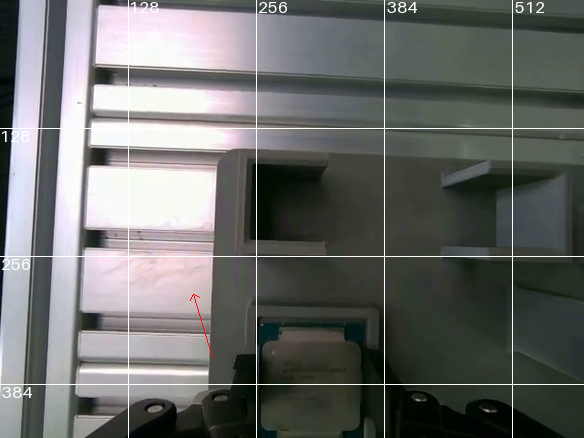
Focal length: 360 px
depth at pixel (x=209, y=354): 17.4 centimetres.
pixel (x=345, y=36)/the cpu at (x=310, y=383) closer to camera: The cpu at (x=310, y=383).
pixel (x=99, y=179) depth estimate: 17.5 centimetres.
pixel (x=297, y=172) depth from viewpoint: 14.9 centimetres.
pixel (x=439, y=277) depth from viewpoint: 17.3 centimetres.
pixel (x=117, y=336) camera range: 17.3 centimetres.
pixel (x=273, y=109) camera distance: 18.0 centimetres.
